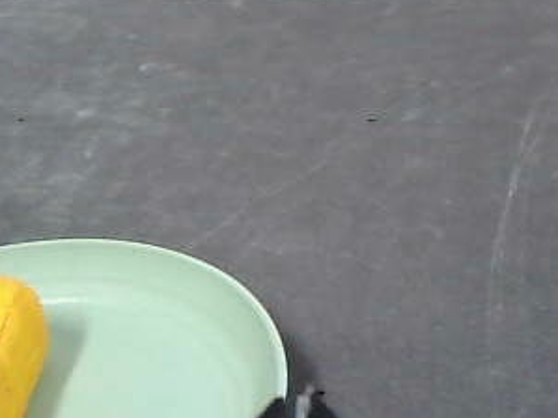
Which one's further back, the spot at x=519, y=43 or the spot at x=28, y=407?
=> spot at x=519, y=43
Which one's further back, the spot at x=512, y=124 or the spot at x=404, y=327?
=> spot at x=512, y=124
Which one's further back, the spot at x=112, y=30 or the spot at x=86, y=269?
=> spot at x=112, y=30
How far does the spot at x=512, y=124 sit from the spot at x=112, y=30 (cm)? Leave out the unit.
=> 35.3
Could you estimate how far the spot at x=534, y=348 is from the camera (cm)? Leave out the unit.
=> 32.1
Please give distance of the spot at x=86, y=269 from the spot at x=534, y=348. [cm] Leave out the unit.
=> 18.7
